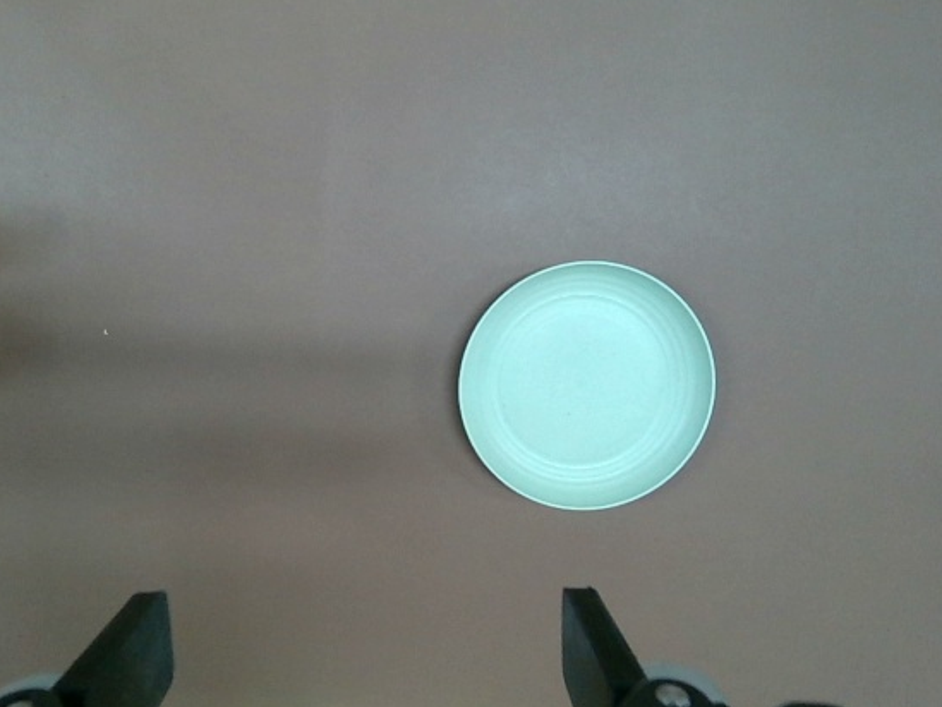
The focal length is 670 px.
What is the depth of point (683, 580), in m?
0.635
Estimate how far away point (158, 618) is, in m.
0.142
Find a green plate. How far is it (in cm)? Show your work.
Location: (587, 369)
Edges: (458, 385), (714, 385)
Size in the image = 714 - 458 = 256 px
Real size: about 22.9 cm
Distance = focal length * real size / size in the image = 670 * 22.9 / 256 = 59.9 cm
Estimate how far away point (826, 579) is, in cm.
62.6
